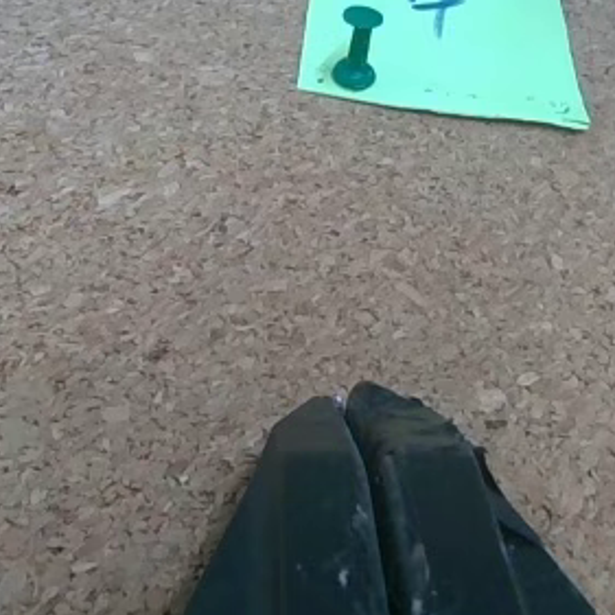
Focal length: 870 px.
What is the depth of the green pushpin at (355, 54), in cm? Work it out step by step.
True size: about 1.4 cm
Opposite edges: (351, 91), (361, 8)
Size in pixels = sqrt((361 - 351)^2 + (91 - 8)^2) = 84 px
Distance from the camera = focal length * true size / size in pixels = 870 * 1.4 / 84 = 14.5 cm
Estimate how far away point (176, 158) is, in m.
0.133
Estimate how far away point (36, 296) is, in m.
0.113
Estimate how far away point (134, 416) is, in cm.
10.4
